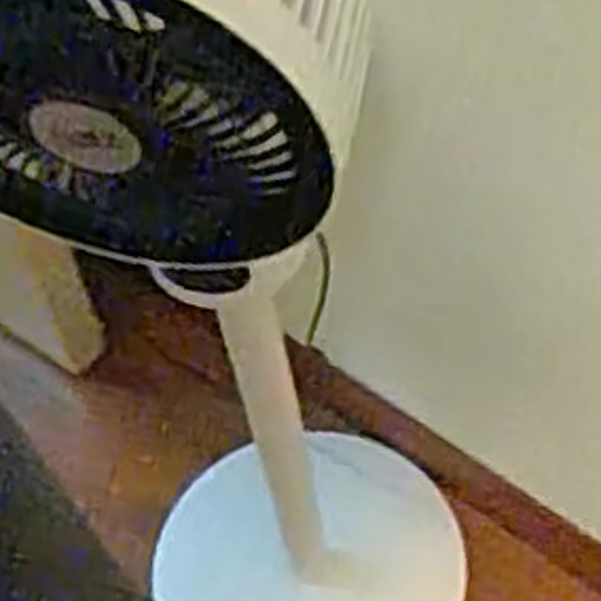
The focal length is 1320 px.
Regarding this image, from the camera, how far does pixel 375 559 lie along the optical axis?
50.27 inches

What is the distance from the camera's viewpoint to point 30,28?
21.98 inches

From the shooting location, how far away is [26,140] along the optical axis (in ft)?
2.048

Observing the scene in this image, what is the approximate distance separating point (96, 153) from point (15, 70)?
0.184 feet

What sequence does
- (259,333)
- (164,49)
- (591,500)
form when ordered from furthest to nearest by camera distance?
(591,500) → (259,333) → (164,49)

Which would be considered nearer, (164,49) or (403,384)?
(164,49)

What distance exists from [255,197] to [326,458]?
2.430 ft

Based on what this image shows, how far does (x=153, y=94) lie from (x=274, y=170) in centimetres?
6.6

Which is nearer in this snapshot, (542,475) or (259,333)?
(259,333)

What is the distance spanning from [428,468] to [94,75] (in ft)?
2.679

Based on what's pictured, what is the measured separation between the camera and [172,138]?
602 millimetres

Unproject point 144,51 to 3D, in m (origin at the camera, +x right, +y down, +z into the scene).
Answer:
(-0.063, -0.101, 0.555)

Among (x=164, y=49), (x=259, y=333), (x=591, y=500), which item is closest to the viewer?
(x=164, y=49)

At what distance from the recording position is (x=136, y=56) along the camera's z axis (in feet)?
1.834

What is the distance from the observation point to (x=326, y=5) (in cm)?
57.8

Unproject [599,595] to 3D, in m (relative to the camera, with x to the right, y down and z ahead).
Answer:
(0.291, 0.287, 1.252)

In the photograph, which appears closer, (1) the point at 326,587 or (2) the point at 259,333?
(2) the point at 259,333

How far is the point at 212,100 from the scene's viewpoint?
574 mm

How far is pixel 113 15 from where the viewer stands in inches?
21.30

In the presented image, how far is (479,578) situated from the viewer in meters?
1.309

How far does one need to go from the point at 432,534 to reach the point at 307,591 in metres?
0.139

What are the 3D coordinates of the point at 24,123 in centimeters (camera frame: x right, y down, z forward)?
(-12.4, -7.9, 61.5)

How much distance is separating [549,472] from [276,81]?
30.84 inches
